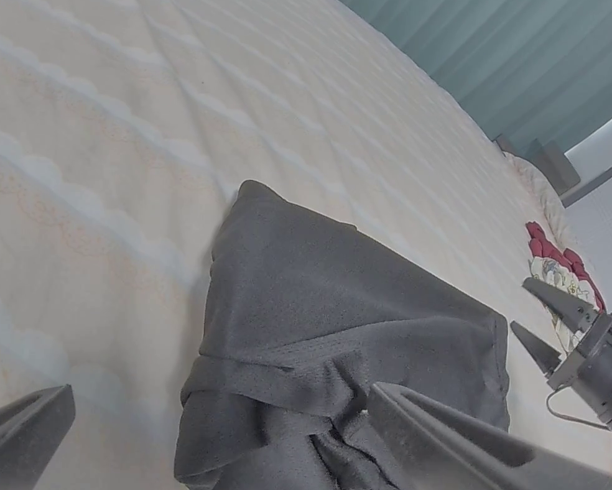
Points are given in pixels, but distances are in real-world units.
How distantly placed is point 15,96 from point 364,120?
41.0 centimetres

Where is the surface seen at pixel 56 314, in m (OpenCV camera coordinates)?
(-0.105, 0.032, 0.110)

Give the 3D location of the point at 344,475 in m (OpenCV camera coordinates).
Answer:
(0.027, 0.123, 0.157)

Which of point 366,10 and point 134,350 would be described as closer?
point 134,350

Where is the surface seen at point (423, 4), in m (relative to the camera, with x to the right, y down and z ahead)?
(0.578, -1.037, 1.232)

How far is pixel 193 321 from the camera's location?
15.4cm

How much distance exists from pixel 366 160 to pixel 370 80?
0.31 metres

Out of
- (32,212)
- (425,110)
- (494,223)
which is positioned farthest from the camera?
(425,110)

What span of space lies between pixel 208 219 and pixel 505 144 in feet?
6.72

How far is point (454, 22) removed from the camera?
1277 millimetres

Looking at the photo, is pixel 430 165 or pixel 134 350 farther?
pixel 430 165

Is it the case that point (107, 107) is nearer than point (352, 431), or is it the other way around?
point (352, 431)

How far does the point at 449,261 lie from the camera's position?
0.40 metres

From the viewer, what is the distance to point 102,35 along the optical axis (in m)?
0.21

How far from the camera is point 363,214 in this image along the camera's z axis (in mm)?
313

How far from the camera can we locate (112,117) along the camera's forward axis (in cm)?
17.6

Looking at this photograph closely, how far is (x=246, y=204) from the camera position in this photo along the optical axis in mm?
186

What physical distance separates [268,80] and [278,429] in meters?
0.33

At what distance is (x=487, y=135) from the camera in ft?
5.68

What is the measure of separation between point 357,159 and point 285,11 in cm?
39.5

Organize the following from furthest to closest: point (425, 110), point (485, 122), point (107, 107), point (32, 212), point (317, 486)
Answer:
point (485, 122)
point (425, 110)
point (107, 107)
point (317, 486)
point (32, 212)

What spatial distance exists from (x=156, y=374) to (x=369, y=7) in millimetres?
1630

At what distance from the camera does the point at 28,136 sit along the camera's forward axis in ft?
0.43
